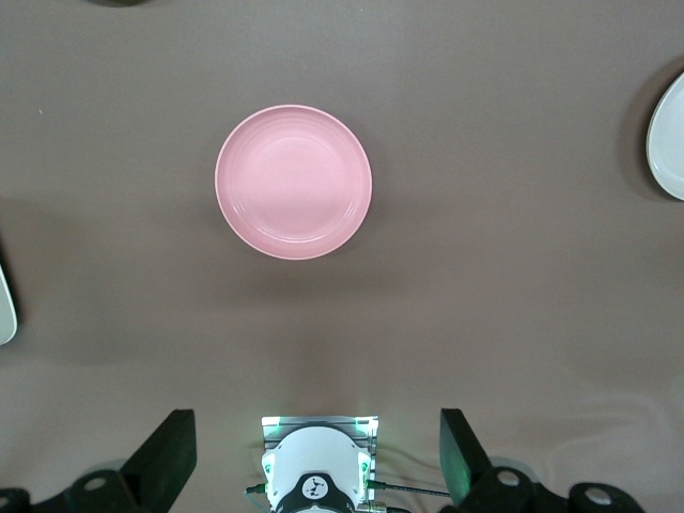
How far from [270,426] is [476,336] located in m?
0.369

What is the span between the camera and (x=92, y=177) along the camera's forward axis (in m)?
0.531

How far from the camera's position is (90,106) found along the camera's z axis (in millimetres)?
500

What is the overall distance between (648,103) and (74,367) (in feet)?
2.932

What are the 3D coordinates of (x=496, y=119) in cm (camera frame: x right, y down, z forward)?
(19.4, -18.2, 52.9)

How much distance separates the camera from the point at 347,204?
1.818ft

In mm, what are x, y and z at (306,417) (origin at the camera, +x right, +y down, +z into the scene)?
(-65, 261, 689)

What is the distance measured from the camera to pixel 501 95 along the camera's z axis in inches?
20.42

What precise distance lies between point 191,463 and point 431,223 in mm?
480

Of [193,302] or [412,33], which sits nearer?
[412,33]

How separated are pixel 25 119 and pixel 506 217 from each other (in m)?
0.631

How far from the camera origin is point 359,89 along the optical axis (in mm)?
510

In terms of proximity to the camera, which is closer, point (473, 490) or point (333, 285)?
point (473, 490)

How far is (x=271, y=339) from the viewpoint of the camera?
24.84 inches

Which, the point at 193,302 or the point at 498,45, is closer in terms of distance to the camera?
the point at 498,45

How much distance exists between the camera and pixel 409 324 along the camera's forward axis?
2.077ft

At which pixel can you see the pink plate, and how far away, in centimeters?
[294, 181], 54.6 centimeters

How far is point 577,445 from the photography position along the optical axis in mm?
742
